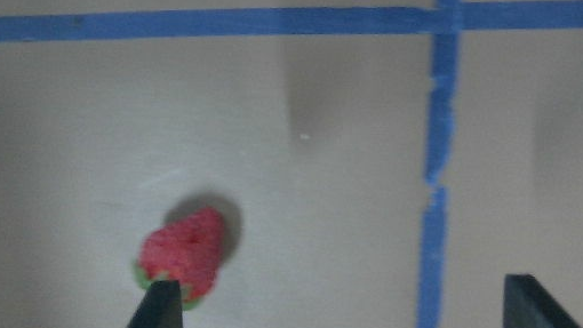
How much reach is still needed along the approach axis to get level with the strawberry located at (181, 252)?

Approximately 30 millimeters.

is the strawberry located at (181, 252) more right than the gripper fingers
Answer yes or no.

no

